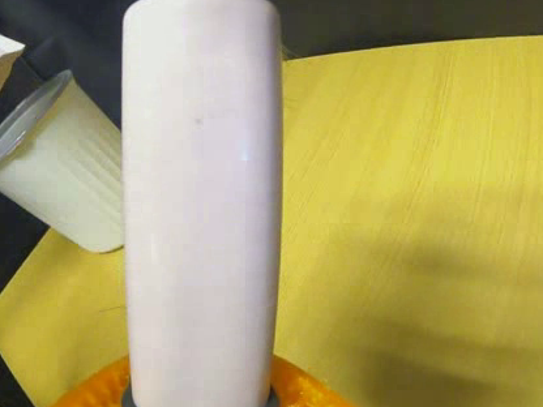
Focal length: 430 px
The estimated depth of the pale grey small broom at (202, 223) from the camera is 3 in.
Along the camera's viewing axis, the point at (418, 213) is 15 in out.
The Euclidean distance from the point at (175, 343) to the point at (418, 213) measures 13 in.
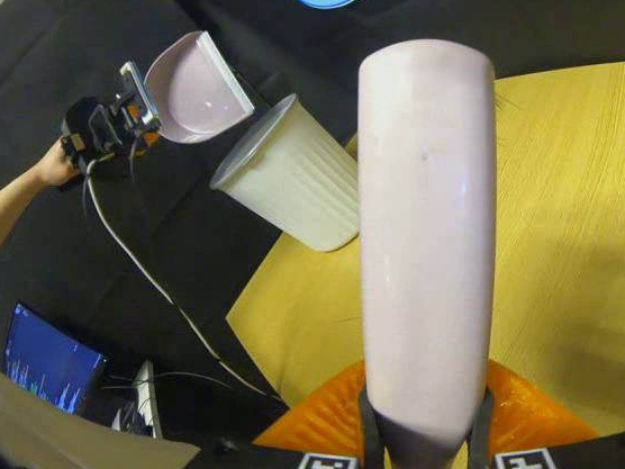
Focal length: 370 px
The estimated depth of the point at (453, 140) from the camera is 3 in.
Along the camera's viewing axis, the pale broom at (427, 245) is 3 in out.
The Euclidean distance from the point at (565, 345) to the pale broom at (427, 245) measures 11 in.
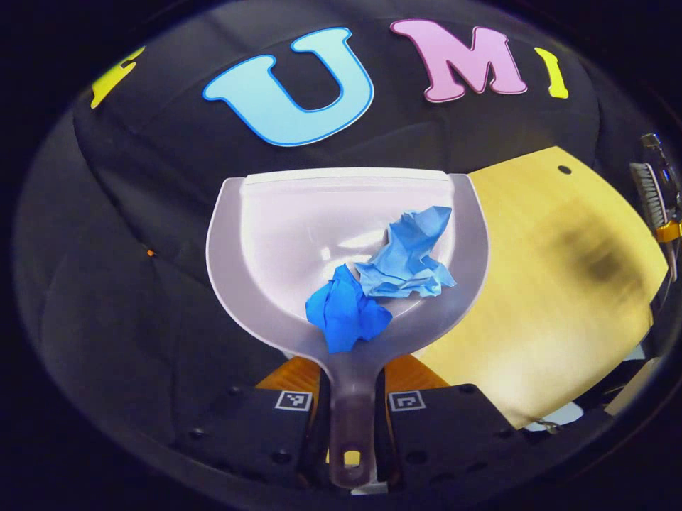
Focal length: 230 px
The estimated depth of the pale grey plastic dustpan at (266, 234) from the camera is 6 in.
Along the camera's viewing axis, the point at (540, 238) is 12 in out.
The Euclidean distance from the point at (440, 369) to the pale grey plastic dustpan at (266, 234) measures 12 in.
